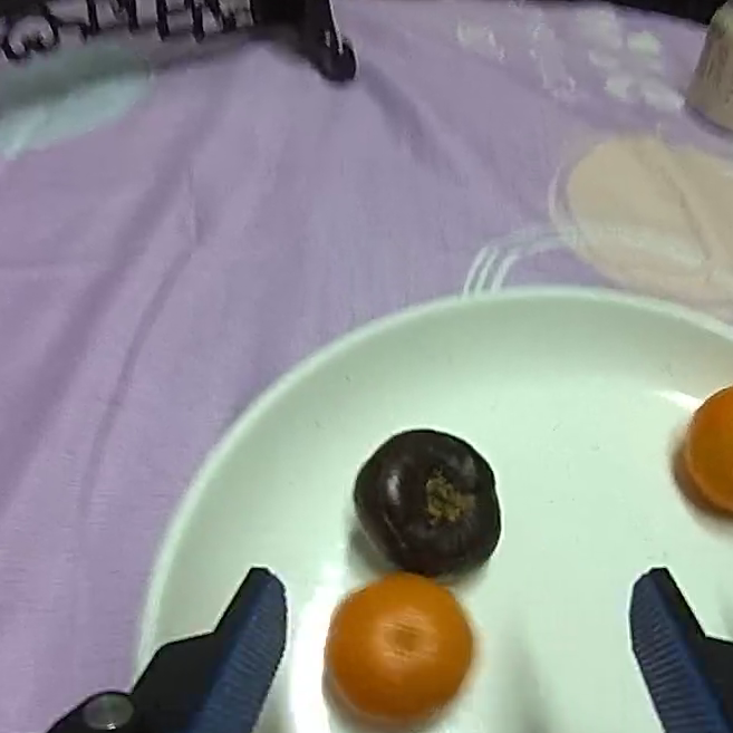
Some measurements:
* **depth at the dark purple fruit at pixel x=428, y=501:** 18 cm.
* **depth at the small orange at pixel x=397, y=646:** 16 cm.
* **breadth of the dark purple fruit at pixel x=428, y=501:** 4 cm.
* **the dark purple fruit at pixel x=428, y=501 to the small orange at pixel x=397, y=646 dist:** 4 cm.
